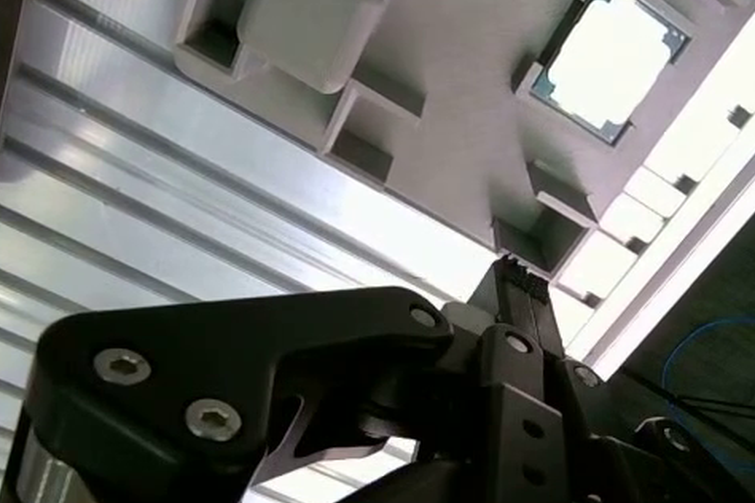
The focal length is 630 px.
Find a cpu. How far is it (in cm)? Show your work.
Position in the image: (610, 61)
Edges: (566, 33), (647, 90)
Span in pixels = sqrt((647 - 566)^2 + (90 - 33)^2) = 99 px
Real span ≈ 4.4 cm
Distance from the camera = focal length * real span / span in pixels = 630 * 4.4 / 99 = 28.0 cm
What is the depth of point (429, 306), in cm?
12.2
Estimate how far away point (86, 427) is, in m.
0.07
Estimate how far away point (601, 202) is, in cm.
32.2
